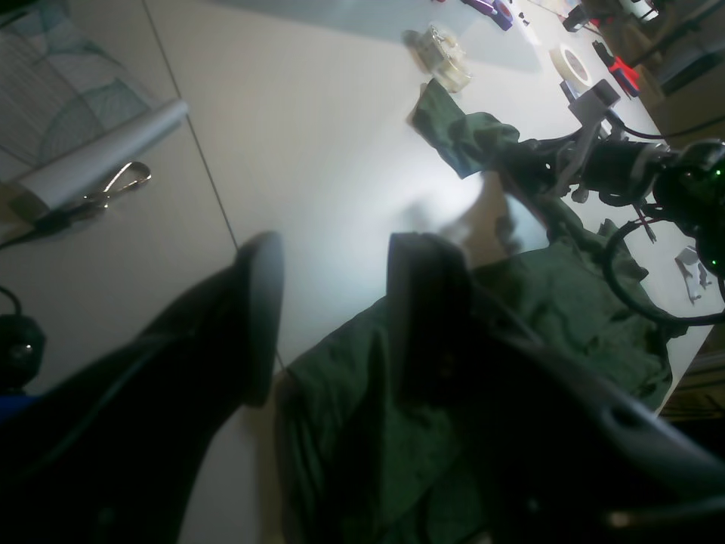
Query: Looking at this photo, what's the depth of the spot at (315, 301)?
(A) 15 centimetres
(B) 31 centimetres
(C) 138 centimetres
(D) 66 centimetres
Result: (B)
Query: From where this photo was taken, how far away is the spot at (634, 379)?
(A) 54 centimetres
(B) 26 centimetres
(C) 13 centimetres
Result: (A)
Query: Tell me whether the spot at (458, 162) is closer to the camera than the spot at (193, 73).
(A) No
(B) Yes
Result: (A)
